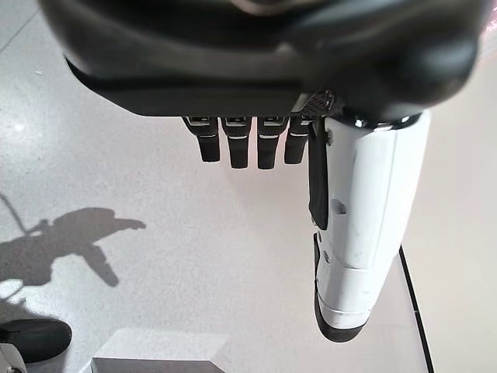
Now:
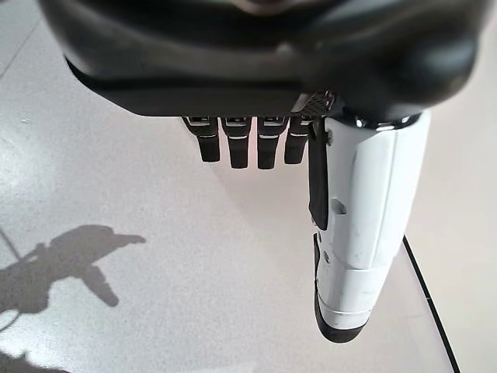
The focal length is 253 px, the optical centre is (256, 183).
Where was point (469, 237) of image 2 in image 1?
[465, 253]
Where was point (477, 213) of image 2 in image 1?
[477, 229]
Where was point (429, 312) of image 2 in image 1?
[415, 324]
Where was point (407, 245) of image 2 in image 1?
[401, 255]
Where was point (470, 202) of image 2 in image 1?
[470, 218]
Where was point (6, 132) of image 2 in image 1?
[19, 80]
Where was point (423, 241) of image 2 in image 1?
[418, 252]
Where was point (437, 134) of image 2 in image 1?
[447, 147]
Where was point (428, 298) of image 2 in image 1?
[415, 309]
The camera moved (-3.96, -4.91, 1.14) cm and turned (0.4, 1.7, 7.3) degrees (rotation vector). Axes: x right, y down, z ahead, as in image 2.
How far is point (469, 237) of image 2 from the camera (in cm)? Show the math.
Match in image 1: (465, 253)
Lens distortion: small
Without the rotation = (465, 253) rotated by (-0.4, -1.7, -7.3) degrees = (460, 227)
Disparity in y = 227 - 237 = -10 px
Pixels from centre = 227 - 183 = 44 px
Depth = (focal length × move down - pixels from centre × move ahead) / disparity = (253 × (-4.91) - 44 × 1.14) / (-10) = (-1242.23 - 50.16) / (-10) = -1292.39 / (-10) = 129.2 cm
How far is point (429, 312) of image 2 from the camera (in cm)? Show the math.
Match in image 1: (415, 324)
Lens distortion: small
Without the rotation = (415, 324) rotated by (-0.4, -1.7, -7.3) degrees = (422, 303)
Disparity in y = 303 - 312 = -9 px, too small to triangulate
Depth by eye ≈ 144.3 cm
